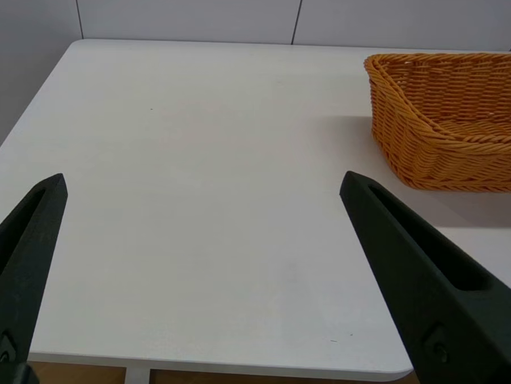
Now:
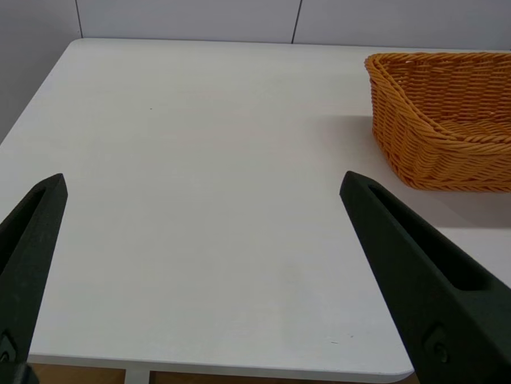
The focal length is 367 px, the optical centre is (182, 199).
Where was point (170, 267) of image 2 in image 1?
[170, 266]
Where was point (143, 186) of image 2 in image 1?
[143, 186]
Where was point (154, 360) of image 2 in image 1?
[155, 358]
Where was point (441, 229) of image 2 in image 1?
[440, 229]
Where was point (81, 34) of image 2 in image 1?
[82, 35]
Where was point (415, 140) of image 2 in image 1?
[414, 140]
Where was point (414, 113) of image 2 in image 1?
[413, 113]
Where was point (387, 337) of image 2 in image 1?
[386, 336]
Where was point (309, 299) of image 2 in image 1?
[309, 298]
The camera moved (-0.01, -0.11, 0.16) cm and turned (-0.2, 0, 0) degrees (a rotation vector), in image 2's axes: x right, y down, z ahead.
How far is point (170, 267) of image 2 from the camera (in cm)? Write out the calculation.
Same point in image 1: (170, 266)
Lens distortion: small
Corrected for the turn = (170, 266) rotated by (0.2, 0, 0) degrees = (170, 265)
Shift in y = 265 - 267 = -2 px, too small to triangulate
Depth ~ 32.8 cm
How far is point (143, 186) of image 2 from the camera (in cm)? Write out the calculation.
Same point in image 1: (143, 186)
Lens distortion: small
Corrected for the turn = (143, 186) rotated by (0.2, 0, 0) degrees = (143, 185)
Shift in y = 185 - 186 = -1 px, too small to triangulate
Depth ~ 40.3 cm
